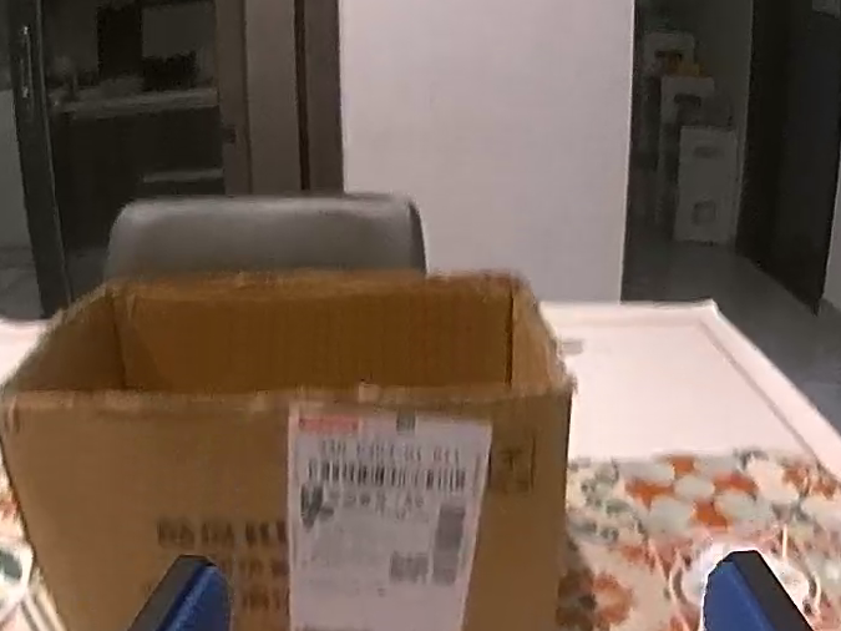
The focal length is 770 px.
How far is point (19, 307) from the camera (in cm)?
174.6
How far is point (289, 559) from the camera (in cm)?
29.5
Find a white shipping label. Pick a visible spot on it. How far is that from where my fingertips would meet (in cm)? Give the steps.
Where the fingertips would meet: at (471, 567), depth ≈ 12.9 cm
White shipping label: at (380, 484), depth ≈ 28.3 cm
Forward = object depth − fingertip depth = 28.3 − 12.9 = 15.4 cm
Right of the fingertips ≈ -3.2 cm
Down from the fingertips ≈ 1.1 cm
Straight-line distance = √(forward² + right² + down²) = √(15.4² + (-3.2)² + 1.1²) = 15.8 cm
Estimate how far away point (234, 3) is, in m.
1.598
